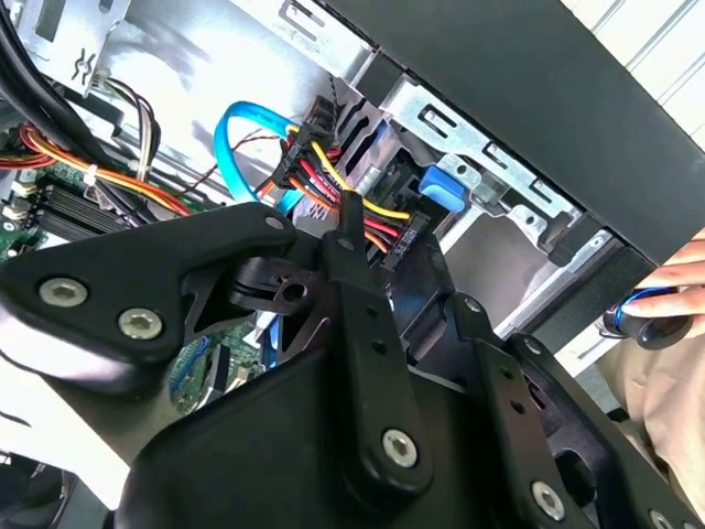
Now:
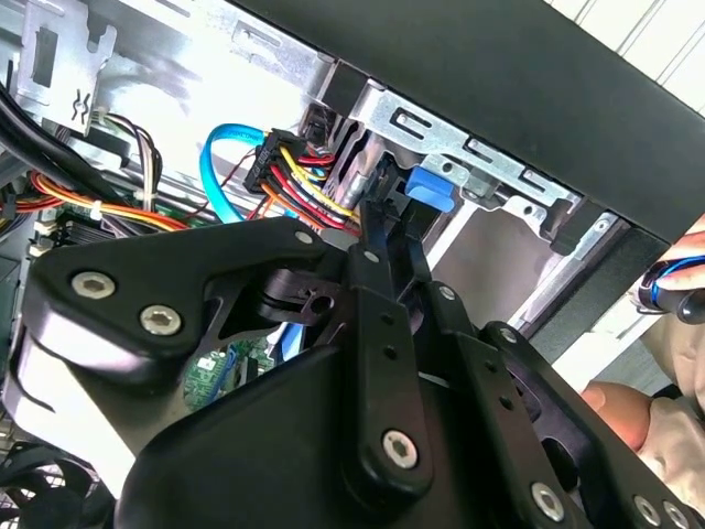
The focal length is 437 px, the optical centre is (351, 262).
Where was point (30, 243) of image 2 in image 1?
[3, 204]
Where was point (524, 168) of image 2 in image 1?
[536, 178]
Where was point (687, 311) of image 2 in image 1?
[645, 338]
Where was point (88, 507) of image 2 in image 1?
[32, 488]
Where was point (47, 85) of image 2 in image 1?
[51, 39]
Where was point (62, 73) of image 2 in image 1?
[68, 29]
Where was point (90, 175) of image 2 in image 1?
[86, 138]
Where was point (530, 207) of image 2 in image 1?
[532, 217]
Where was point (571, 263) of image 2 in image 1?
[563, 276]
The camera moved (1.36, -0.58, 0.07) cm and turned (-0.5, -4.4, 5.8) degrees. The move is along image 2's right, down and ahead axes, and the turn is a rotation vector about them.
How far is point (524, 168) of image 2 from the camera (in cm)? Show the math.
Same point in image 1: (536, 178)
Lens distortion: small
With the camera's turn undone = (536, 178) rotated by (0.5, 4.4, -5.8) degrees = (567, 150)
Parallax in x = 567 - 524 = 43 px
Pixels from centre = 567 - 351 = 216 px
Depth = (focal length × move right - pixels from centre × move ahead) / parallax = (437 × 1.36 - 216 × 0.07) / 43 = (594.32 - 15.12) / 43 = 579.2 / 43 = 13.5 cm
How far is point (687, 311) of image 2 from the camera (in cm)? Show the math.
Same point in image 1: (645, 338)
Lens distortion: small
With the camera's turn undone = (645, 338) rotated by (0.5, 4.4, -5.8) degrees = (703, 305)
Parallax in x = 703 - 687 = 16 px
Pixels from centre = 703 - 351 = 352 px
Depth = (focal length × move right - pixels from centre × move ahead) / parallax = (437 × 1.36 - 352 × 0.07) / 16 = (594.32 - 24.64) / 16 = 569.68 / 16 = 35.6 cm
